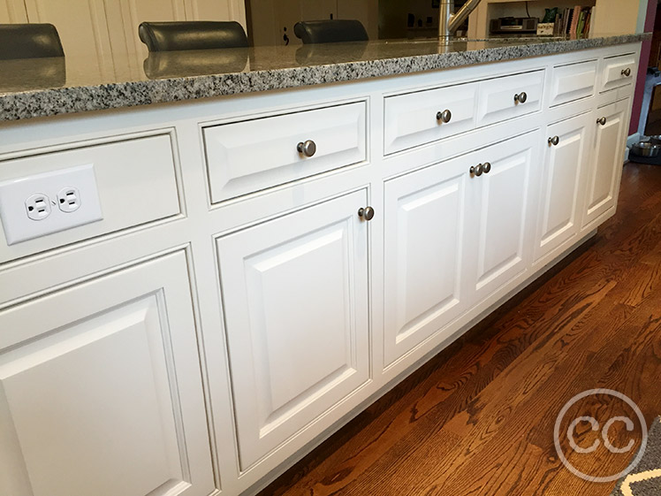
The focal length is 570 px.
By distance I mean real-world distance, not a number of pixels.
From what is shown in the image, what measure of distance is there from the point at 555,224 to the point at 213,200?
1535 millimetres

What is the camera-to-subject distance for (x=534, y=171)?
1.81m

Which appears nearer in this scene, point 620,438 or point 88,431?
point 88,431

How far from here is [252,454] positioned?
43.1 inches

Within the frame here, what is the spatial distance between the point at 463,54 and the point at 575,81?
797mm

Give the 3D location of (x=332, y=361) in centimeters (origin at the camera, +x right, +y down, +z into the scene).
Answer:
(0, 24, 122)

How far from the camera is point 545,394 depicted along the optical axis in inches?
60.1

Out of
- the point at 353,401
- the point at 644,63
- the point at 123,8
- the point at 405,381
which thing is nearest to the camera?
the point at 353,401

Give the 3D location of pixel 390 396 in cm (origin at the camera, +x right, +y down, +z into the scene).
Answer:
(16, 40, 153)

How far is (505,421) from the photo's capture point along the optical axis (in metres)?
1.43

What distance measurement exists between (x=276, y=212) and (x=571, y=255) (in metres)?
1.85

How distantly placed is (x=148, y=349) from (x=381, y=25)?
535cm

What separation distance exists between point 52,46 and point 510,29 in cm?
328

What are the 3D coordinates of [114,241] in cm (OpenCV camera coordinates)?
(-29, -1, 77)

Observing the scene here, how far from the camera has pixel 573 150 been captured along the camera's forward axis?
80.0 inches

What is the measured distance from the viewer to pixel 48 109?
0.66 metres

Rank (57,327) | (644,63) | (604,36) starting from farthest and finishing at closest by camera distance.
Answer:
1. (644,63)
2. (604,36)
3. (57,327)

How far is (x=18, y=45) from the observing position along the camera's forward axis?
5.47ft

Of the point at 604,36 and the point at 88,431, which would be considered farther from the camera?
the point at 604,36

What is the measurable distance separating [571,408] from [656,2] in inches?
142

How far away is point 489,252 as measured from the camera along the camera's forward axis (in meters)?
1.68

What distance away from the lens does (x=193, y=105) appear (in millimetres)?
821

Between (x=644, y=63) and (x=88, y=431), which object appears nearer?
(x=88, y=431)
